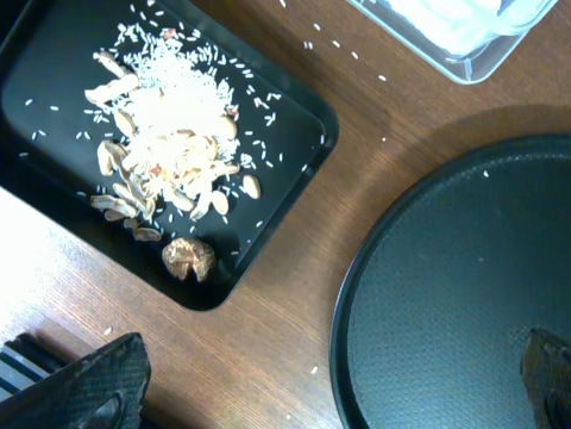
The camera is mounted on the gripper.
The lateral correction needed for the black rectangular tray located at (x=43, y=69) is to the left.
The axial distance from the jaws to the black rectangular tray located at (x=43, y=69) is 10 inches.
